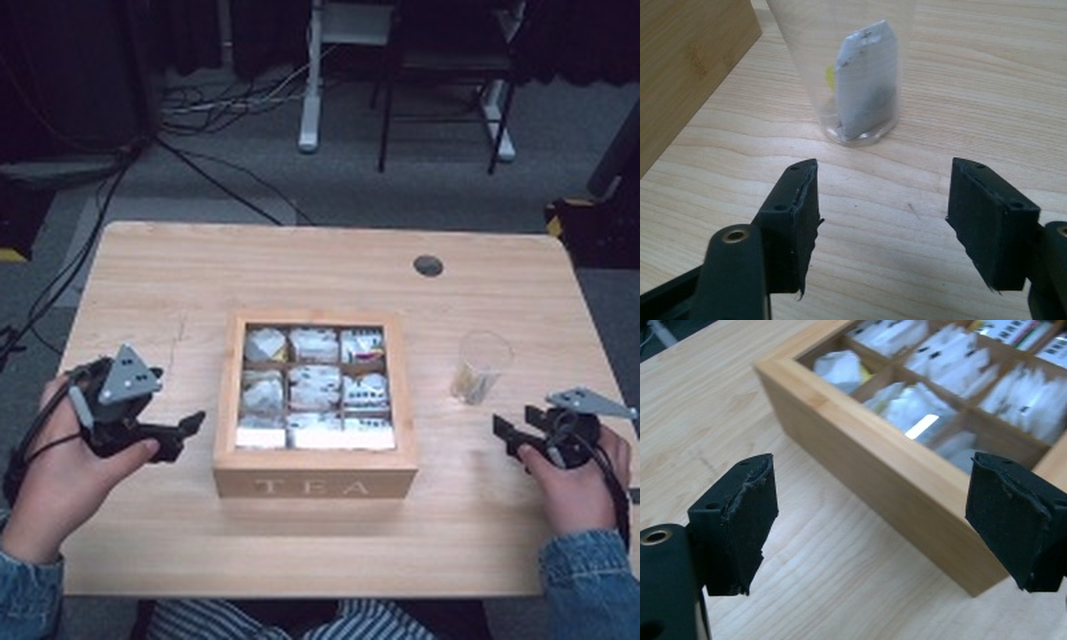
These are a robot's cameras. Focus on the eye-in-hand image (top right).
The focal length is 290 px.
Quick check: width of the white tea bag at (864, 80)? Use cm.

~3.0 centimeters.

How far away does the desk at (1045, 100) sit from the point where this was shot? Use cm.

~17.5 centimeters.

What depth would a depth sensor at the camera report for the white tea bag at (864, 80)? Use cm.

~13.4 centimeters.

